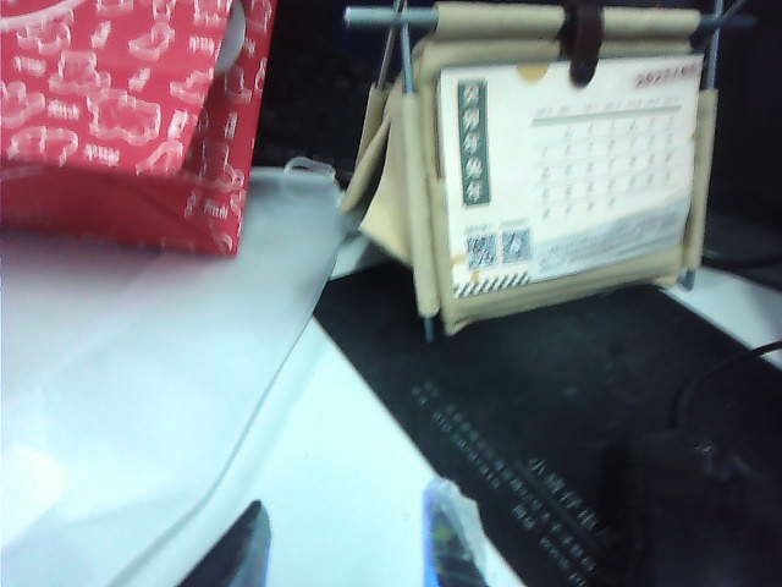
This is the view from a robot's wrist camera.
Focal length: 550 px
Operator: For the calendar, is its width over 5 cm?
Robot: Yes
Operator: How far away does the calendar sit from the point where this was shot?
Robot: ~30.4 cm
